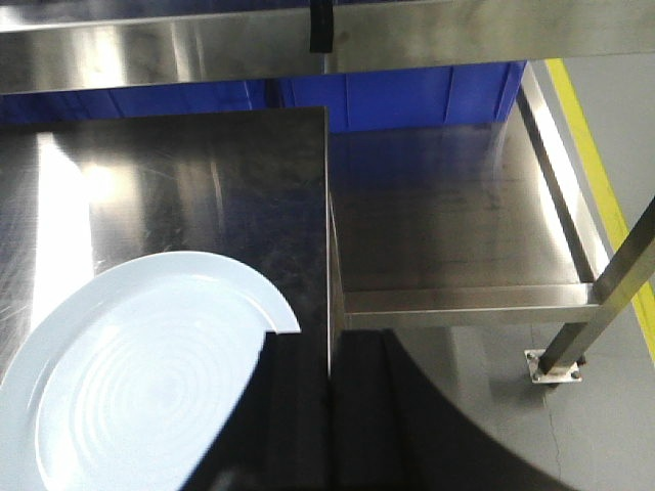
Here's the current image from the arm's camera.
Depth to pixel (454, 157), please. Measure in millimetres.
1019 mm
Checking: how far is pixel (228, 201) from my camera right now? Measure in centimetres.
41.6 cm
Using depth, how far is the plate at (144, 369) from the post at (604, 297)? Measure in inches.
26.7 in
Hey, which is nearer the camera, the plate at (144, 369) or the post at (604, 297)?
The plate
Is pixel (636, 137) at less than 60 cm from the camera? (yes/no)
No
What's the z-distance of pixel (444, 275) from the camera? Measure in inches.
33.3 in
